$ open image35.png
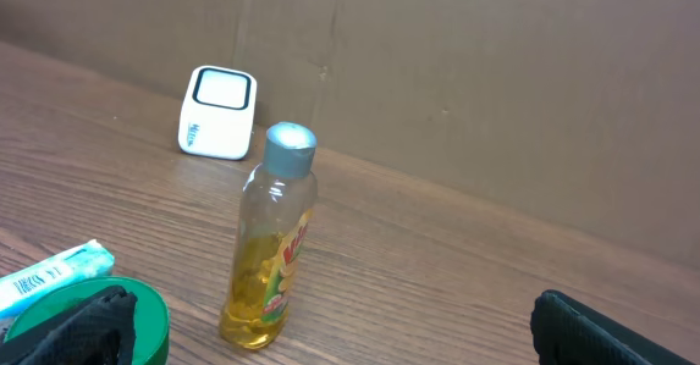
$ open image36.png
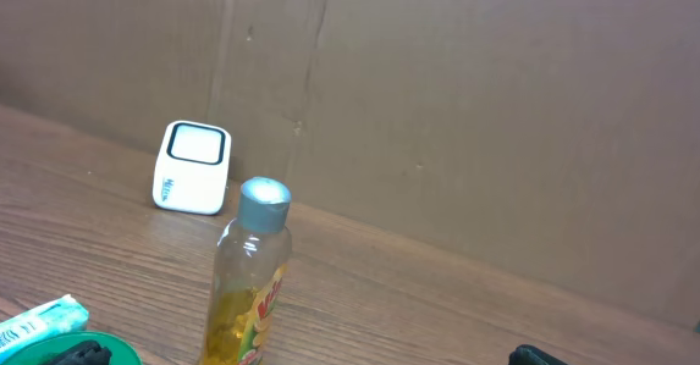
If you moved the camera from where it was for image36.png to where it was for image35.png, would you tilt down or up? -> Down.
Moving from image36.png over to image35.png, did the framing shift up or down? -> Down.
